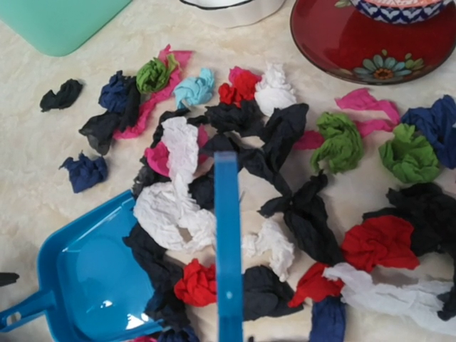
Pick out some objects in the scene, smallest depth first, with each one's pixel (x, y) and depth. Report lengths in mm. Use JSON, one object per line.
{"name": "white crumpled paper", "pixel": [419, 301], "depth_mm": 222}
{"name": "red crumpled paper", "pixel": [385, 241], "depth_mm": 239}
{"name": "green crumpled paper", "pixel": [410, 157], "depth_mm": 247}
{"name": "red crumpled paper", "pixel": [313, 285], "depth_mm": 247}
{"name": "black crumpled paper", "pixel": [264, 293], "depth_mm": 253}
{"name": "red crumpled paper", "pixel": [197, 287], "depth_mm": 260}
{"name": "green crumpled paper", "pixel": [343, 148], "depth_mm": 265}
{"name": "white crumpled paper", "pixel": [271, 236], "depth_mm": 275}
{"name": "pink crumpled paper", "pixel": [157, 157], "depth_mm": 296}
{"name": "pink crumpled paper", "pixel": [360, 99], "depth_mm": 297}
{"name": "white crumpled paper", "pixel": [273, 91], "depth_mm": 309}
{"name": "blue dustpan", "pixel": [92, 288], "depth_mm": 312}
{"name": "red crumpled paper", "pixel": [244, 82], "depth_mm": 316}
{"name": "red floral plate", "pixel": [343, 42], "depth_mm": 322}
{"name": "green crumpled paper", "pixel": [154, 76], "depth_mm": 353}
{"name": "pink crumpled paper", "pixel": [182, 58], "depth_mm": 374}
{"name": "black crumpled paper", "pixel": [68, 92], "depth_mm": 404}
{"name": "mint green plastic container", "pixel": [55, 28], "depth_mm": 410}

